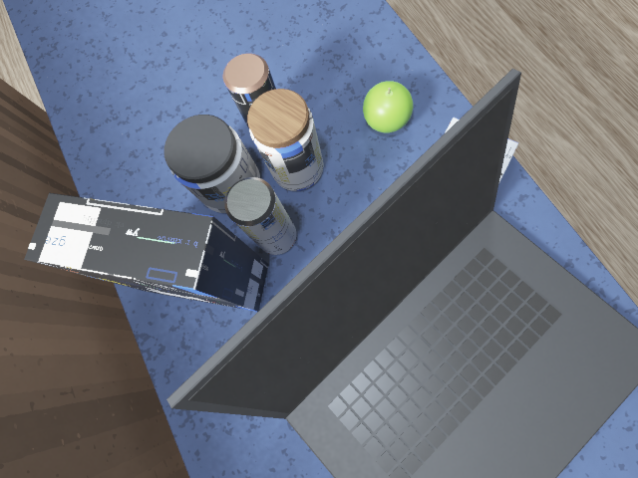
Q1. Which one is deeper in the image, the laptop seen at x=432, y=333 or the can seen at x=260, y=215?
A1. laptop

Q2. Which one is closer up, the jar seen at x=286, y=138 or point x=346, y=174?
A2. jar seen at x=286, y=138

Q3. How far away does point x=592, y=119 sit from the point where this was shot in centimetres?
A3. 142.0

